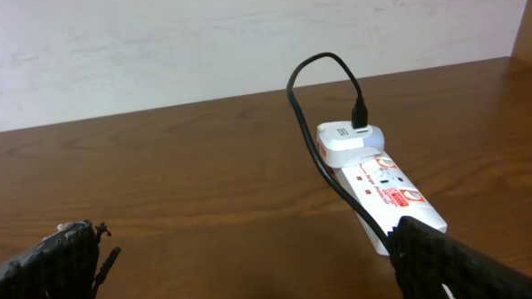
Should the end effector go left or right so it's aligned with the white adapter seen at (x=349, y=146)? right
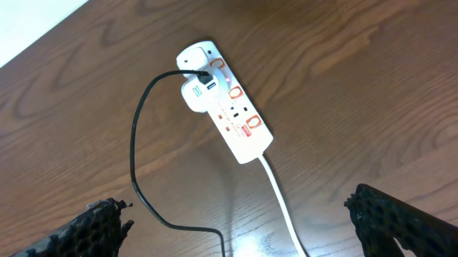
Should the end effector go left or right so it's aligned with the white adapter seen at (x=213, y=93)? left
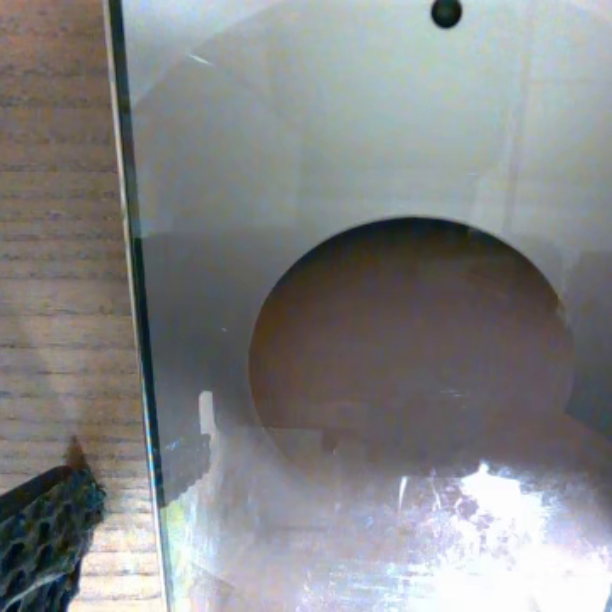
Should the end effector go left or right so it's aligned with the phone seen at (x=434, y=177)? right
